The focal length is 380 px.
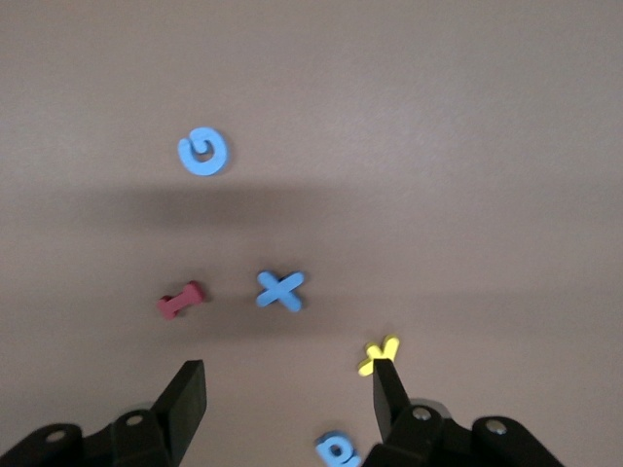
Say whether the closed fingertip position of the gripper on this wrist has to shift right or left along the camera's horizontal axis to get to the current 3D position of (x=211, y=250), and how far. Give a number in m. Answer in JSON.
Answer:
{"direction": "left", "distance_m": 0.062}

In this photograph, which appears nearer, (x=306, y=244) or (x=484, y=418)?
(x=484, y=418)

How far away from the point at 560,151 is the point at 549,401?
0.188 m

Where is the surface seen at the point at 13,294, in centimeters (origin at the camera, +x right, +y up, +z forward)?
(-22.2, -4.4, 27.5)

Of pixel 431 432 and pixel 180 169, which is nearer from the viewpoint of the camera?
pixel 431 432

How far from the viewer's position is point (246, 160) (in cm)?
25.9

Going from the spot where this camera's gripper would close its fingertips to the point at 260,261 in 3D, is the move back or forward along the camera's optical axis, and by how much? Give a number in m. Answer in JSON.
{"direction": "forward", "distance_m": 0.107}

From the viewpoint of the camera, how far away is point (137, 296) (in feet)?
0.903

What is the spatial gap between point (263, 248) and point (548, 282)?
8.18 inches

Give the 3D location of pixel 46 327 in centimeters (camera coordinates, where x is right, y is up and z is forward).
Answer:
(-20.0, -6.9, 27.9)

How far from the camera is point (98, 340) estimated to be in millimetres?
281

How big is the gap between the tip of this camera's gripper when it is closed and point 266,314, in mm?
116

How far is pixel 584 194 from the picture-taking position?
0.855ft

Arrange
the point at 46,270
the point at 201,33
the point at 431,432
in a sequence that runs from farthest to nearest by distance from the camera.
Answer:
1. the point at 46,270
2. the point at 201,33
3. the point at 431,432

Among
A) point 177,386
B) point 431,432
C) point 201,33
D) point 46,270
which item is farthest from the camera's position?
point 46,270

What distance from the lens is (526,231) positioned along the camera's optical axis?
265 millimetres

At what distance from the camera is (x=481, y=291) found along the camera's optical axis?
0.894 feet

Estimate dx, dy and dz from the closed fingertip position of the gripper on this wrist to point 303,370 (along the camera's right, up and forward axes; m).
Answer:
(0.003, -0.042, 0.120)

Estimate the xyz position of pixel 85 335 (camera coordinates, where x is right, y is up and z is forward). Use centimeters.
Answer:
(-17.2, -7.5, 28.0)

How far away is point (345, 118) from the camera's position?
0.254m

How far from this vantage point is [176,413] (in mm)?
121

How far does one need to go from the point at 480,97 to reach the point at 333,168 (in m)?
0.109

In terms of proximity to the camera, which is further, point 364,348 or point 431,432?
point 364,348

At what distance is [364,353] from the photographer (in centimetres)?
28.1

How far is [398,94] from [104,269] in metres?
0.241

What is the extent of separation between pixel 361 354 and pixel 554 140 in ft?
0.663

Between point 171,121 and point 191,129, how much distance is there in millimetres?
14
